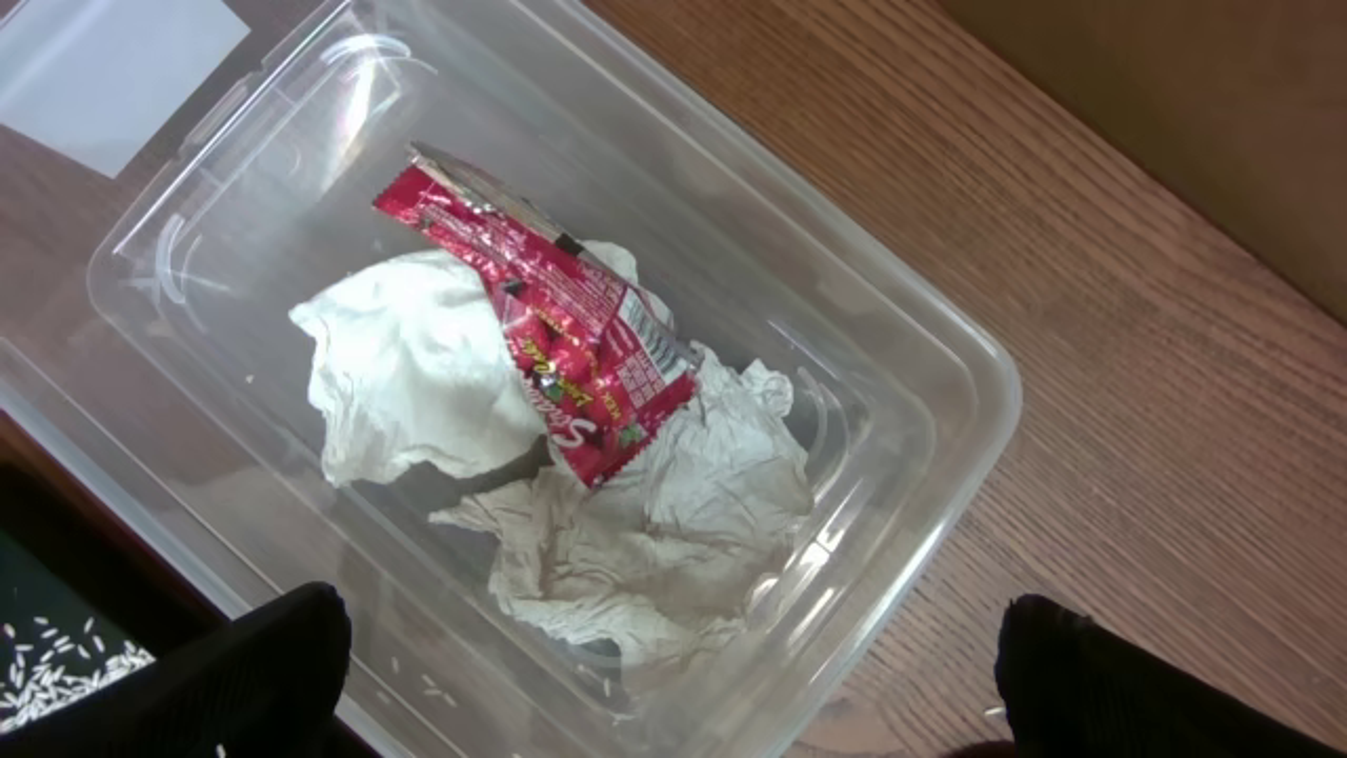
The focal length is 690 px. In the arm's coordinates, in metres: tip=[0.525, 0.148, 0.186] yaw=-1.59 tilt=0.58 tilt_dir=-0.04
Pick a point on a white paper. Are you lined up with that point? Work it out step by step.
White paper: pixel (106, 60)
Where the gripper would land: (665, 525)
Offset right in the image ≈ -0.201 m
Offset up in the image ≈ 0.163 m
Image right, in the arm's axes = (cos(yaw), sin(yaw)) = (cos(-1.59), sin(-1.59)) = (-0.019, -1.000)
Image up, in the arm's axes = (-sin(yaw), cos(yaw)) = (1.000, -0.019)
Move = offset right × image right + offset up × image up = -0.201 × (-0.019, -1.000) + 0.163 × (1.000, -0.019) = (0.167, 0.198) m
New position = tip + move = (0.525, 0.148) + (0.167, 0.198) = (0.692, 0.346) m
Length of the move = √(0.167² + 0.198²) = 0.259 m
Lined up (within 0.02 m)? 0.259 ≥ 0.02, so no
